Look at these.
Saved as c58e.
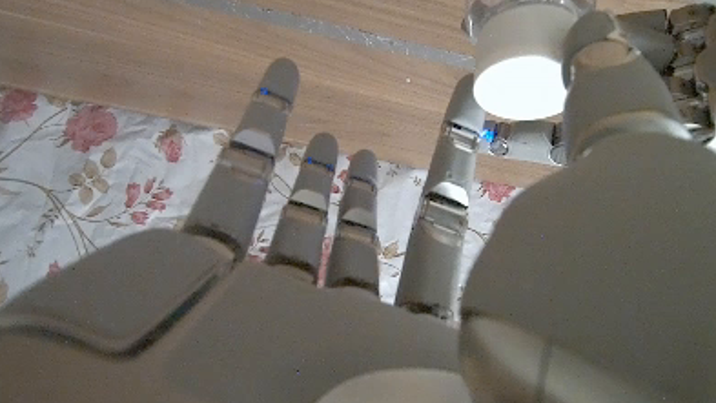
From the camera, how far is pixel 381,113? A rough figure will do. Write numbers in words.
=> four hundred seventy-one millimetres
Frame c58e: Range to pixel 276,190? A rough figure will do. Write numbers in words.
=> five hundred eighty-four millimetres
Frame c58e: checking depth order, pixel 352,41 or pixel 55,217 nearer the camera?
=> pixel 352,41
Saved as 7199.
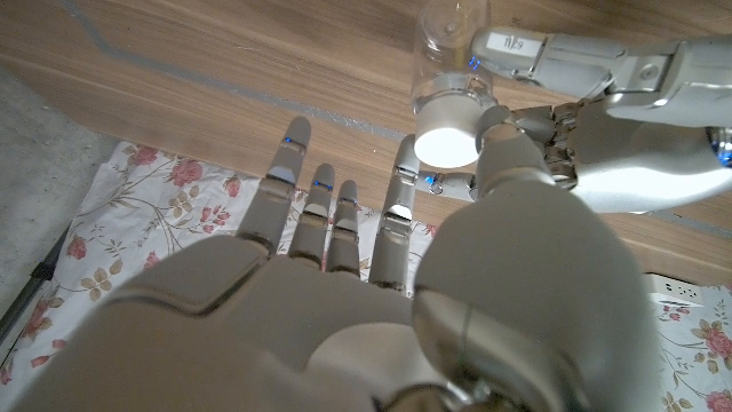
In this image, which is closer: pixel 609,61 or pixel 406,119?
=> pixel 609,61
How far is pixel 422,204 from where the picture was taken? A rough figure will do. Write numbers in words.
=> five hundred twenty millimetres
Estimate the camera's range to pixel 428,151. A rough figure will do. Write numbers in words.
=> one hundred fifty-three millimetres
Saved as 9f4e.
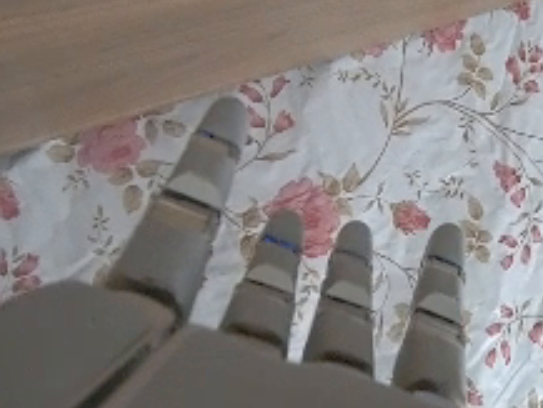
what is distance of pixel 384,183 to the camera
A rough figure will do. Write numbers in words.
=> five hundred ninety-six millimetres
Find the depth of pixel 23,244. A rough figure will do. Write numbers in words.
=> five hundred seventy-three millimetres
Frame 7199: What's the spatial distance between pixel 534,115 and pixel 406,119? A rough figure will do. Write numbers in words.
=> one hundred sixty-two millimetres
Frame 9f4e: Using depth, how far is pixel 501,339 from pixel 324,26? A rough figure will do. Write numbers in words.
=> three hundred fifty-eight millimetres
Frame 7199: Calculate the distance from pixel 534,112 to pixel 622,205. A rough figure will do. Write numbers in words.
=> eighty-two millimetres
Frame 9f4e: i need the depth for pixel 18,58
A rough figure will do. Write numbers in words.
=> four hundred twenty-six millimetres
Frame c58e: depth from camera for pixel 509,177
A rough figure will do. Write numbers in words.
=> five hundred ninety-three millimetres
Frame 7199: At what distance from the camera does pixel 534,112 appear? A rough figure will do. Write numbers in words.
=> one hundred eighty-six millimetres
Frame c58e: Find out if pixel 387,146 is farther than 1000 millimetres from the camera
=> no
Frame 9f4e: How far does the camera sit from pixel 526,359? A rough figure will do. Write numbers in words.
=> five hundred seventy-three millimetres
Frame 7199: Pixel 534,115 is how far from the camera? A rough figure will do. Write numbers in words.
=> one hundred eighty-five millimetres
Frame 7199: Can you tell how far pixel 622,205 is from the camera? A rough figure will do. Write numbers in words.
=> one hundred seventy-one millimetres
